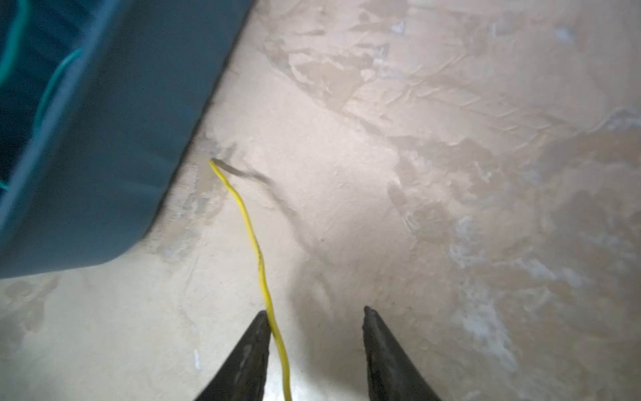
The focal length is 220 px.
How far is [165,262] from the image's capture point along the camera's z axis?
0.442ft

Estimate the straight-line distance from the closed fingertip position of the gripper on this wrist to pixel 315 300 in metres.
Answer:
0.017

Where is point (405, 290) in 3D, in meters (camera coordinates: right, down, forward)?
(0.040, 0.039, 0.103)

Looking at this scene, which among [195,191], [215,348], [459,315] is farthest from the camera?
[195,191]

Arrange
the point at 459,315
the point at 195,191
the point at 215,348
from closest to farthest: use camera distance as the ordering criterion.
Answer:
the point at 459,315 < the point at 215,348 < the point at 195,191

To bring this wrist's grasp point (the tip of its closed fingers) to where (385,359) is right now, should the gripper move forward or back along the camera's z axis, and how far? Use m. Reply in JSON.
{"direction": "back", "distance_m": 0.025}

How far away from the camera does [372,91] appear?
0.124 m

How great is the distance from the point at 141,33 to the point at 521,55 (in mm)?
172

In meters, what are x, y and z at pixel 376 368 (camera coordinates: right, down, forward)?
(0.021, 0.057, 0.081)

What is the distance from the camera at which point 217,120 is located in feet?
0.473

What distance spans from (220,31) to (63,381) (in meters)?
0.217

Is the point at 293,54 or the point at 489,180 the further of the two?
the point at 293,54

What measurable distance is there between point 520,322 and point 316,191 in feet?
0.332

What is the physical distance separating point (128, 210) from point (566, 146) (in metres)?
0.209

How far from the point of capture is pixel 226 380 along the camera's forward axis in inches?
2.42

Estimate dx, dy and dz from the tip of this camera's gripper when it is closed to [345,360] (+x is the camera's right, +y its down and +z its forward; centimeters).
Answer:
(1.4, 1.9, 0.9)

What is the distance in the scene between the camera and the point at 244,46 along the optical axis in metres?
0.150

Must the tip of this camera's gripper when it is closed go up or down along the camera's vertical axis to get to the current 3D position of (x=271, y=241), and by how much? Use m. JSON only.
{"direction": "up", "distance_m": 0.028}

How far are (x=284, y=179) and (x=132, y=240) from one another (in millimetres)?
94

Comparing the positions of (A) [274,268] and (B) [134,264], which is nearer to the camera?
(A) [274,268]

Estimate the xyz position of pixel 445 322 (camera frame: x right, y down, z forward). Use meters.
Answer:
(0.055, 0.050, 0.097)

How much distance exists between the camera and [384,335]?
0.078 m

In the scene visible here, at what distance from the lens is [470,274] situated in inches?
3.86

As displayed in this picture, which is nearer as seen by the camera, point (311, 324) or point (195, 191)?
point (311, 324)

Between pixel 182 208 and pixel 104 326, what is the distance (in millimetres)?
82

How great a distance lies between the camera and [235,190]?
5.17 inches

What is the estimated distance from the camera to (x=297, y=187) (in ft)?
0.406
